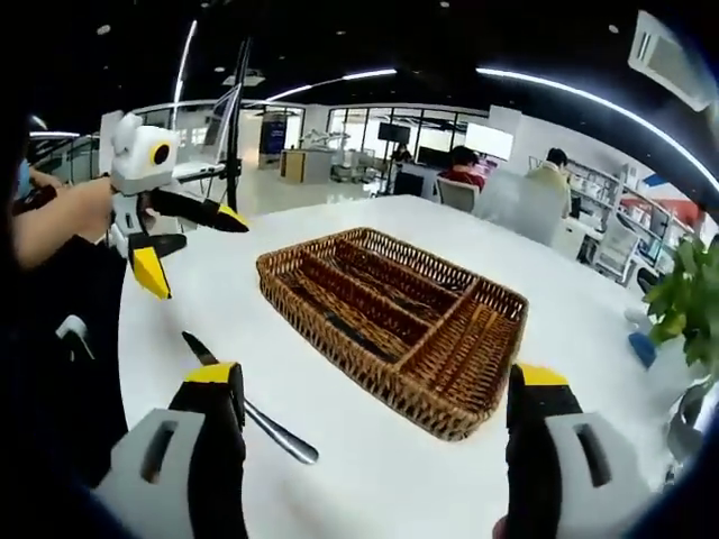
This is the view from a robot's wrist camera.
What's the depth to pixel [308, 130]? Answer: It's 547.3 cm away.
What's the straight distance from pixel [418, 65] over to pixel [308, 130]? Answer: Around 348.1 cm, point to point.
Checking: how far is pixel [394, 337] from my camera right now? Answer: It's 28.6 cm away.
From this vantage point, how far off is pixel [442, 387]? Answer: The camera is 22.4 cm from pixel [442, 387].
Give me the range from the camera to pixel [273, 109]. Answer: Depth: 478.1 cm.
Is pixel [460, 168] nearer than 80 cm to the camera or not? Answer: No
